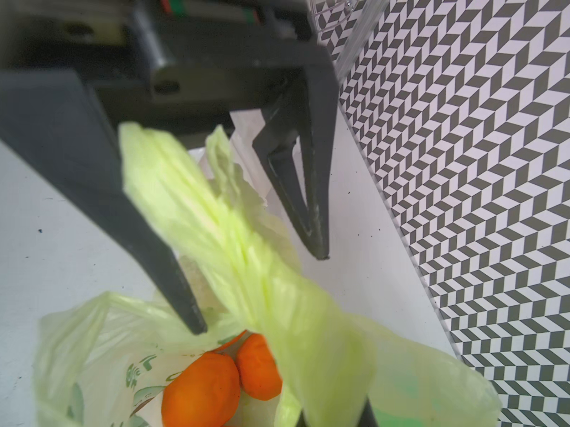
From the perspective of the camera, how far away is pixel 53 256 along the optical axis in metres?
0.304

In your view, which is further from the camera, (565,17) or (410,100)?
(410,100)

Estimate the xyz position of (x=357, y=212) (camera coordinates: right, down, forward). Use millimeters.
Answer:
(173, -2, 543)

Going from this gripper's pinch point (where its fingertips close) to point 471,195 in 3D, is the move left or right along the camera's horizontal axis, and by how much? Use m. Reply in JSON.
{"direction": "right", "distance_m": 0.334}

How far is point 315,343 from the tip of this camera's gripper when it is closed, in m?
0.027

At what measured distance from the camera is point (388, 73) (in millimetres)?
555

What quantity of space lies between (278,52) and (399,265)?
0.530 meters

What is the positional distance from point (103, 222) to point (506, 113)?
1.714 ft

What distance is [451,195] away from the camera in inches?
17.10

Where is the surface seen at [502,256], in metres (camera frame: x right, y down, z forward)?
(0.375, 0.069, 0.361)

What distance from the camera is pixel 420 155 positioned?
490 millimetres

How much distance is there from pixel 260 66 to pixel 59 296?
33.2cm

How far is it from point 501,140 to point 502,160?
31 millimetres

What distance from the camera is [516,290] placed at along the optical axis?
1.133ft

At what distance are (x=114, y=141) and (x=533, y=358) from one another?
1.867 feet

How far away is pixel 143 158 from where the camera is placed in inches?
2.81

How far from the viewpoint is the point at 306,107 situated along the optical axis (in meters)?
0.104

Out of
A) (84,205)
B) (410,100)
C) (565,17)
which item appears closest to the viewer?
(84,205)

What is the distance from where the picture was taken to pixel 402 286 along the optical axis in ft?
1.630

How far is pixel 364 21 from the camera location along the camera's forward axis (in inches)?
22.38

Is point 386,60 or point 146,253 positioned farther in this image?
point 386,60

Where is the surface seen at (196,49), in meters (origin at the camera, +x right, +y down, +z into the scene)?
(-0.025, -0.045, 0.077)

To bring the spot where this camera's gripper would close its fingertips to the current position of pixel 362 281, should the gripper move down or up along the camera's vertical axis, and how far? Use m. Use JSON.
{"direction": "down", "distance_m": 0.077}

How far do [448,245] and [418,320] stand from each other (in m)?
0.165

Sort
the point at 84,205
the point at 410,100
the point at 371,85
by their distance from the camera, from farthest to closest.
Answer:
1. the point at 371,85
2. the point at 410,100
3. the point at 84,205

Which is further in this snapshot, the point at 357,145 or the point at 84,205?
the point at 357,145

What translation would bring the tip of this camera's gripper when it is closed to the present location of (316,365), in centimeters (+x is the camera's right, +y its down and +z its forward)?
(-0.5, -1.2, -2.3)
